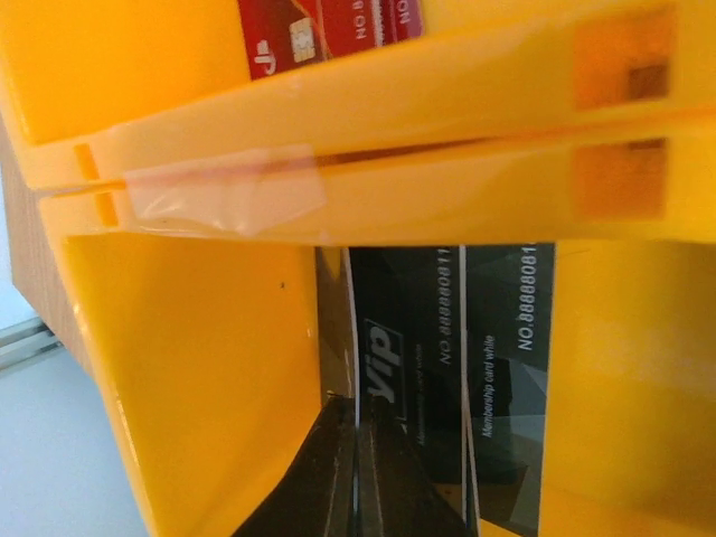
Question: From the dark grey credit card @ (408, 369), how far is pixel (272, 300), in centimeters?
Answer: 5.6 centimeters

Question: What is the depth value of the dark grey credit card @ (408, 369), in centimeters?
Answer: 11.8 centimeters

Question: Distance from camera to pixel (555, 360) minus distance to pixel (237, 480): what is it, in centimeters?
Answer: -2.1 centimeters

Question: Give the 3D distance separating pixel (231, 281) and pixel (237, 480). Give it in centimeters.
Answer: 6.5 centimeters

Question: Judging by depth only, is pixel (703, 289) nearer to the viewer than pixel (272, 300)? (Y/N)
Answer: Y

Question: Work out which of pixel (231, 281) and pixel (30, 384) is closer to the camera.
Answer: pixel (231, 281)

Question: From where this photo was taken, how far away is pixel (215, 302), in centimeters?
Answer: 13.3 centimeters

